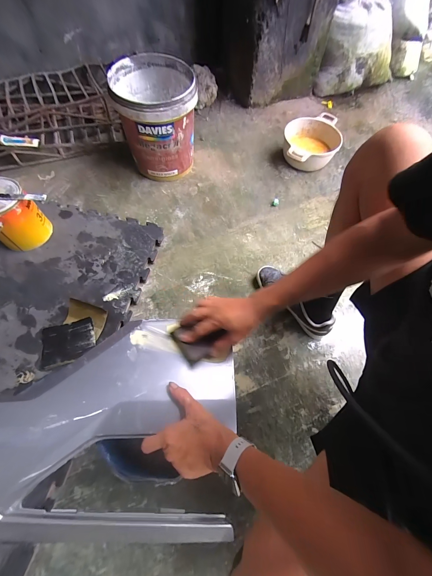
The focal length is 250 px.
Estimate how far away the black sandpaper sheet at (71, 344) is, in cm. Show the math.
Edges: (41, 350), (95, 336)
Physical size ≈ 15.8 cm
Apparent size = √((95 − 41)² + (350 − 336)²) = 56 px
Distance = focal length × physical size / apparent size = 250 × 15.8 / 56 = 70.5 cm
